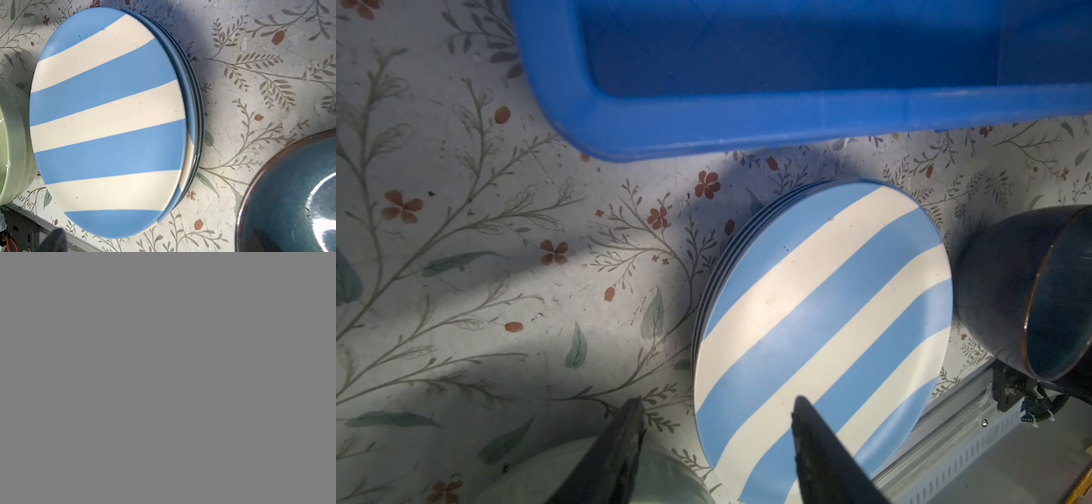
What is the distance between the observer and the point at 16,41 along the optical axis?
0.382 meters

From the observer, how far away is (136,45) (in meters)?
0.224

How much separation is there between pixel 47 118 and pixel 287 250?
0.258 meters

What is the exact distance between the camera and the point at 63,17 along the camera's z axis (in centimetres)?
32.5

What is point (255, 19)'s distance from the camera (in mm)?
209

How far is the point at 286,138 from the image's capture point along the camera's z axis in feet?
0.695

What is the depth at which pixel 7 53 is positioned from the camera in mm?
397

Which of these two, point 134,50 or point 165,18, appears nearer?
point 134,50

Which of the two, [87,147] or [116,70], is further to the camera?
[87,147]

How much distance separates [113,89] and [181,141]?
85 mm

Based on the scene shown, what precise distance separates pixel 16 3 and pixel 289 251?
1.424 feet

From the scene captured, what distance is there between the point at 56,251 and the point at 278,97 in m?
0.181

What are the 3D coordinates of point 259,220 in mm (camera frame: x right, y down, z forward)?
(57, 54, 180)

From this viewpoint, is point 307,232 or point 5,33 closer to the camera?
point 307,232

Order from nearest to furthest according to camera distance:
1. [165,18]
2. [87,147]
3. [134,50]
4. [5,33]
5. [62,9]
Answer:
[134,50] → [165,18] → [87,147] → [62,9] → [5,33]

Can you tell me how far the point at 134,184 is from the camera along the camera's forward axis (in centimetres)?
24.5

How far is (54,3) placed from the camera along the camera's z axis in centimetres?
33.0

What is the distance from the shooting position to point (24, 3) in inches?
14.27

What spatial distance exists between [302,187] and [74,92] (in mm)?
222

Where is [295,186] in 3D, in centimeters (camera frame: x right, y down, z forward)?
(8.9, 3.8, 19.7)

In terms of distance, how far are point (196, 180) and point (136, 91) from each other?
0.314 feet

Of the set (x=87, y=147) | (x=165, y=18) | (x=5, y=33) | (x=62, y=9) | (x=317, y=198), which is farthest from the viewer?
(x=5, y=33)

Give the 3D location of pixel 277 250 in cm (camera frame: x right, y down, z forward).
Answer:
(3.2, 3.4, 8.6)
